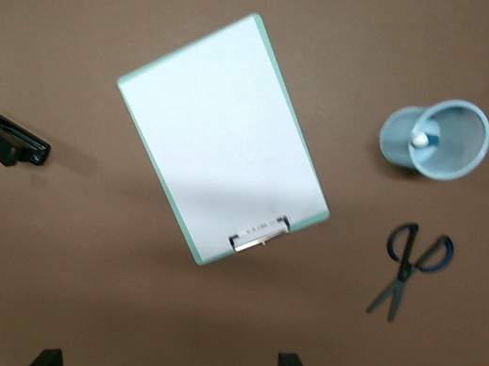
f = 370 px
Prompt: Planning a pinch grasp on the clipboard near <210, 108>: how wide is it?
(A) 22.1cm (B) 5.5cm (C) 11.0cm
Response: (A) 22.1cm

